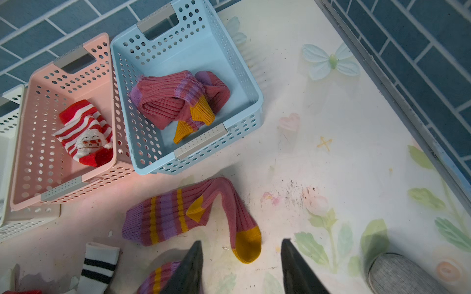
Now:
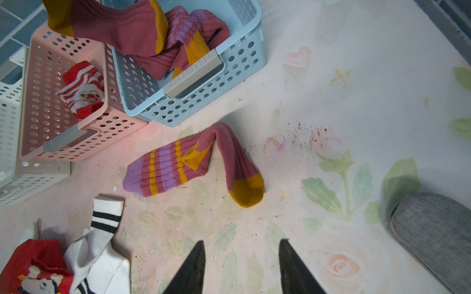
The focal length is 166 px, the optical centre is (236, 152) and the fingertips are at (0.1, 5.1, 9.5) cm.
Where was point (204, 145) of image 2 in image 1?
[207, 198]
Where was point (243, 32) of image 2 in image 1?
[247, 112]
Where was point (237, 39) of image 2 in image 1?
[242, 118]
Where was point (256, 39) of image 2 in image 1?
[257, 113]
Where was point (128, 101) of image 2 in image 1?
[137, 158]
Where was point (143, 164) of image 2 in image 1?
[144, 210]
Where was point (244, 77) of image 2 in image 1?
[243, 135]
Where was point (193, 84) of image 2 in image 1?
[199, 144]
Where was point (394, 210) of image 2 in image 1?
[371, 267]
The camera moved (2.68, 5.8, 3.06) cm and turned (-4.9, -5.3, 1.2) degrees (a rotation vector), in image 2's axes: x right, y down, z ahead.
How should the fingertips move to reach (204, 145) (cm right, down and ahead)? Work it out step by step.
Match in image 1: (207, 198)
Lens distortion: small, but non-square pixels can throw off triangulation
Depth ≈ 22.6 cm
Right of the camera = (x − centre x) × depth ÷ focal length = (204 − 236) × 22.6 ÷ 166 = -4.4 cm
Down from the camera = (y − centre y) × depth ÷ focal length = (145 − 152) × 22.6 ÷ 166 = -1.0 cm
From the fingertips = (right, down, depth) − fingertips = (-4.4, -1.0, 22.6) − (0.1, 5.1, 9.5) = (-4.5, -6.1, 13.1) cm
Is that point where the fingertips would close? no
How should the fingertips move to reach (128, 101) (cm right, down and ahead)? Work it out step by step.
Match in image 1: (137, 158)
Lens distortion: small, but non-square pixels can throw off triangulation
Depth ≈ 23.8 cm
Right of the camera ≈ -15.7 cm
Down from the camera ≈ -6.8 cm
From the fingertips = (right, down, depth) − fingertips = (-15.7, -6.8, 23.8) − (0.1, 5.1, 9.5) = (-15.8, -11.9, 14.3) cm
Is that point where the fingertips would close? no
